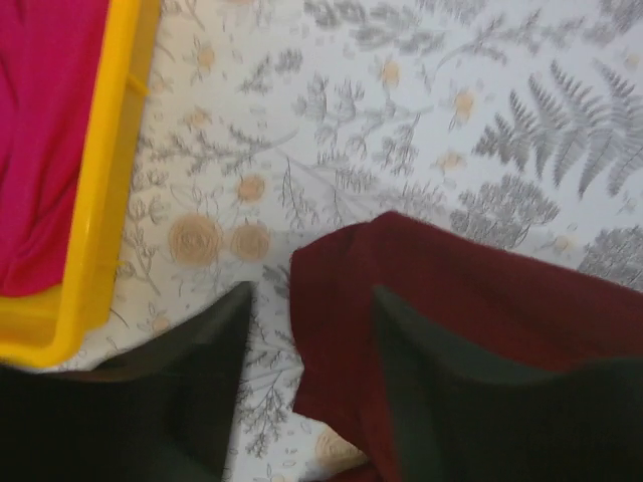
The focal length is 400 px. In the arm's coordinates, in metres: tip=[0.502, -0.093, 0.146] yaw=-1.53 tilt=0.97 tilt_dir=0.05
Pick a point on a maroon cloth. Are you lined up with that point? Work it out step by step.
Maroon cloth: pixel (544, 315)
Going straight down, the gripper lands at: (314, 286)
Error right in the image ~ 0.153 m
Error up in the image ~ -0.018 m
Image right, in the arm's axes = (cos(yaw), sin(yaw)) = (cos(-1.53), sin(-1.53)) = (0.041, -0.999)
Image up, in the arm's axes = (-sin(yaw), cos(yaw)) = (0.999, 0.041)
Move = error right * image right + error up * image up = 0.153 * (0.041, -0.999) + (-0.018) * (0.999, 0.041) = (-0.012, -0.154) m
New position = tip + move = (0.502, -0.093) + (-0.012, -0.154) = (0.490, -0.247) m
Length of the move = sqrt((-0.012)**2 + (-0.154)**2) = 0.154 m
Lined up (within 0.02 m)? 0.154 >= 0.02, so no
